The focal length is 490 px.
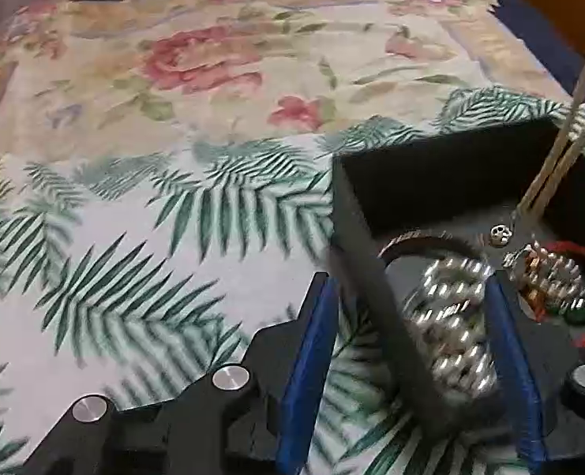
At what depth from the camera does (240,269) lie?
25.8 cm

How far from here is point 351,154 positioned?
0.222 metres

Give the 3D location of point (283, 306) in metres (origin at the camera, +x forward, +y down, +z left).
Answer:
(0.242, 0.034, 0.005)

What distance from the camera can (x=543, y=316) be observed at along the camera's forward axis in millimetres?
219

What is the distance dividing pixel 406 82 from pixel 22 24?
1004 millimetres

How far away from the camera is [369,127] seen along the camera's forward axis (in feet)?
2.476

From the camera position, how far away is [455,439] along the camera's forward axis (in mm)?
191

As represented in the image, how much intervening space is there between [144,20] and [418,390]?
117.6 centimetres

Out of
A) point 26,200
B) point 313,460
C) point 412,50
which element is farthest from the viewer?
point 412,50

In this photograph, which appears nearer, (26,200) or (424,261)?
(424,261)

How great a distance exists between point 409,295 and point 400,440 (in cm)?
6.8

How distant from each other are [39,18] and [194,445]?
4.378ft

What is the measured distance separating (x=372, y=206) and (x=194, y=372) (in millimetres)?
122

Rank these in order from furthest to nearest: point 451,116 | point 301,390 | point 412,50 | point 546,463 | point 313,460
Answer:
point 412,50 > point 451,116 > point 313,460 > point 301,390 > point 546,463

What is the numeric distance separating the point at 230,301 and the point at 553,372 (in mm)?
185

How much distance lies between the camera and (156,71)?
943 mm

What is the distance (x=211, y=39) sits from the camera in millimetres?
1022

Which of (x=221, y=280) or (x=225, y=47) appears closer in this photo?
(x=221, y=280)

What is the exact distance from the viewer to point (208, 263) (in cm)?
26.1

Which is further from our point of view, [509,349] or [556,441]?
[509,349]

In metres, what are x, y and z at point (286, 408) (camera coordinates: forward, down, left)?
(0.084, 0.031, 0.002)

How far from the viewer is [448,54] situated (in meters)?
0.937

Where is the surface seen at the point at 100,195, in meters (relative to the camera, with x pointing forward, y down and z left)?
(0.614, -0.047, 0.259)
